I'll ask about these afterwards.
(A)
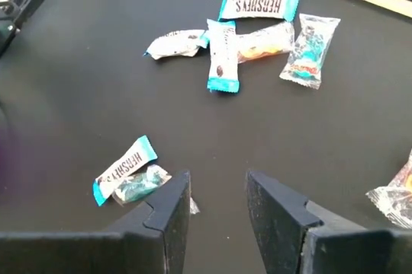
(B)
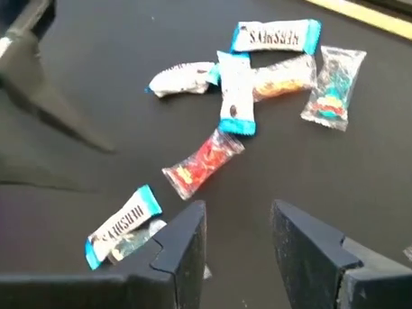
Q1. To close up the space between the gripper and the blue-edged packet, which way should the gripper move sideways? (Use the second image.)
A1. right

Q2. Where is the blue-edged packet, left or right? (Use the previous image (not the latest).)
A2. left

